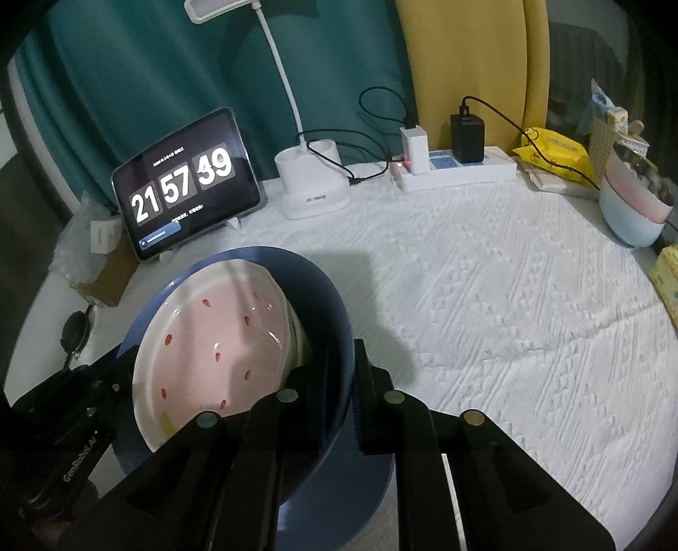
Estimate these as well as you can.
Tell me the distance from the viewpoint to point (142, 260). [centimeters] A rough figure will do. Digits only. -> 36
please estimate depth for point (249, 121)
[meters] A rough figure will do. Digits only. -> 0.36
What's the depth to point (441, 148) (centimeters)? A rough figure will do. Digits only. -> 36
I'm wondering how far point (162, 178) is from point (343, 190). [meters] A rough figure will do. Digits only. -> 0.29
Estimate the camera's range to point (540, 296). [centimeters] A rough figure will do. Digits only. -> 19
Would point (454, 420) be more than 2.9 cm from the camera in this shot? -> yes
